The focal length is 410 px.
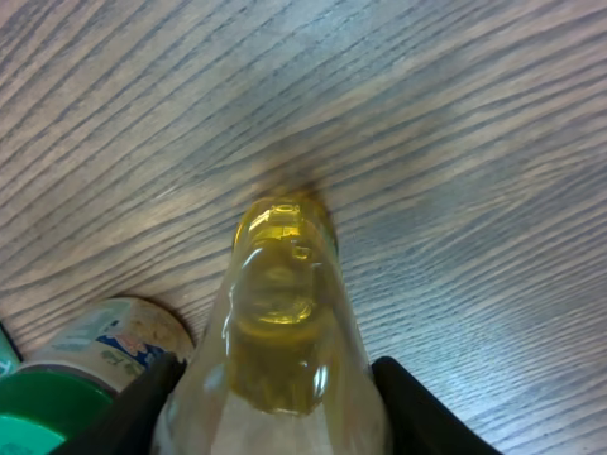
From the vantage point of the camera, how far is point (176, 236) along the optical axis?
0.626 feet

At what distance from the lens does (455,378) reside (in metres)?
0.201

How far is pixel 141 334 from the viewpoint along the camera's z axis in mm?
174

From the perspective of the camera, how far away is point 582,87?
0.160 meters

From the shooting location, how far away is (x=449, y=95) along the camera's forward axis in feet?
0.538

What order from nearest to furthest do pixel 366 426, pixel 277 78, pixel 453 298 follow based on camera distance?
1. pixel 366 426
2. pixel 277 78
3. pixel 453 298

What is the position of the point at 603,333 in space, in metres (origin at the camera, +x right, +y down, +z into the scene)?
(0.135, 0.047, 0.188)

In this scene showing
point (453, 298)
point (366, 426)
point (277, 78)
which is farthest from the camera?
point (453, 298)

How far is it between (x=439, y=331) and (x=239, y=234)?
0.103 meters

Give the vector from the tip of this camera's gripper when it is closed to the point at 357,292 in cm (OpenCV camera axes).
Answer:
(2.8, -0.4, 9.7)

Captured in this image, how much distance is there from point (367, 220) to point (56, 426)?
0.136 meters

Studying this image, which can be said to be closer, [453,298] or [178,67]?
[178,67]

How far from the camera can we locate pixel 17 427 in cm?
12.3

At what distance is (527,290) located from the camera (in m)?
0.185

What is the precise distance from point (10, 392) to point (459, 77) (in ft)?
0.648

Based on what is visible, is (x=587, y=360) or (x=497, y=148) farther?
(x=587, y=360)

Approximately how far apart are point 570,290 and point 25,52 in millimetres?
259

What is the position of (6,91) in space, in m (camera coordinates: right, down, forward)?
(-0.133, -0.061, 0.177)

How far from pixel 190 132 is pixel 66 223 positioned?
7.8 centimetres

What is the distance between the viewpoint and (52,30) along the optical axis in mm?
168

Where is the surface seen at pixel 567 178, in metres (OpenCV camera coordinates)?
(0.107, -0.020, 0.170)

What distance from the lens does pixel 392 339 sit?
0.647 feet

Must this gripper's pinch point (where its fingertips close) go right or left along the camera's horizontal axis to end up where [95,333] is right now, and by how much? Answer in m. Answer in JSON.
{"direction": "left", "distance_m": 0.082}

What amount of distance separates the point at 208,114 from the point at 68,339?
0.108 m

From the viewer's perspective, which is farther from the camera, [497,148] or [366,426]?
[497,148]

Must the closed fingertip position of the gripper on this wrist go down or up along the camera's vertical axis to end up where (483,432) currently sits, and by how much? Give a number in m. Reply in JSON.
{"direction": "down", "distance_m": 0.069}

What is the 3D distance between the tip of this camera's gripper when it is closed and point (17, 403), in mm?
97
